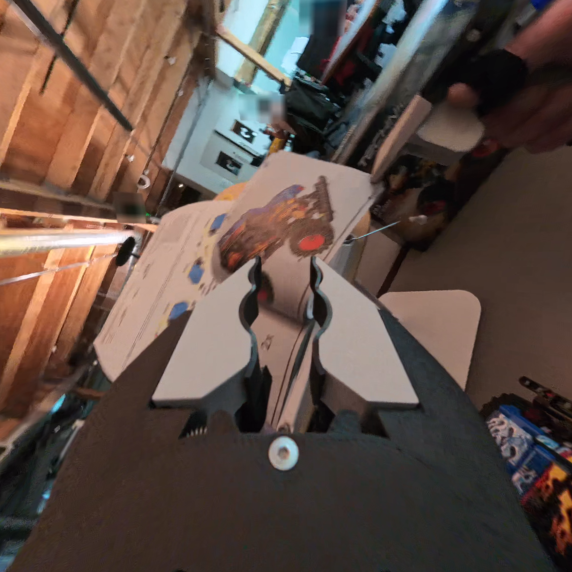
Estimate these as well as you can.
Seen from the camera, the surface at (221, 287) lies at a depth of 4 in.
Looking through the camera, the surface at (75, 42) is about 117 in away.
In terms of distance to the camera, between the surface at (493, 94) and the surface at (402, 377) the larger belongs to the surface at (493, 94).
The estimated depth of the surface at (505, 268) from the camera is 11 in.
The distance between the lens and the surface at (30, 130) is 116 in.
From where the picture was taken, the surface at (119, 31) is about 132 in away.
